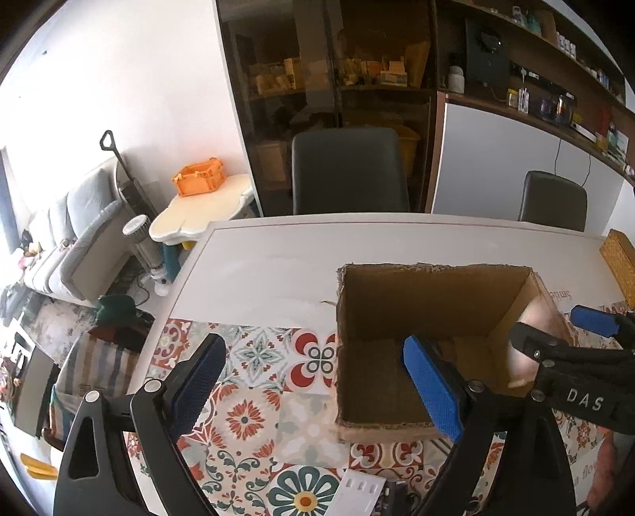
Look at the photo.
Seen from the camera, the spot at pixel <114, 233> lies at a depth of 1344 millimeters.
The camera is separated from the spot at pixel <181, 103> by 1067 millimeters.
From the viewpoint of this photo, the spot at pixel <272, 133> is 975 millimeters away.
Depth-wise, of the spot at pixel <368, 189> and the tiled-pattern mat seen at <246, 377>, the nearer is the tiled-pattern mat seen at <246, 377>.
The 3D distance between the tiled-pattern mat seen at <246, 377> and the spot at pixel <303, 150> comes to 699 millimeters.
